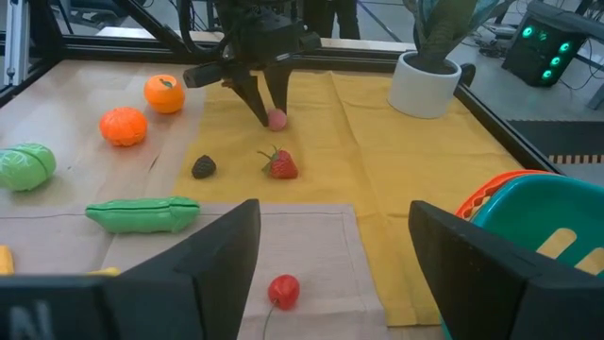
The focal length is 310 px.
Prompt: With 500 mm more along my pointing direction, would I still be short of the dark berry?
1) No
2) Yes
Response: 1) No

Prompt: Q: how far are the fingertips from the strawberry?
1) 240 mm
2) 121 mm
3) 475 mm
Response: 1) 240 mm

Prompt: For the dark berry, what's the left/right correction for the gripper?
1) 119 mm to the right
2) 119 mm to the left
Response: 2) 119 mm to the left

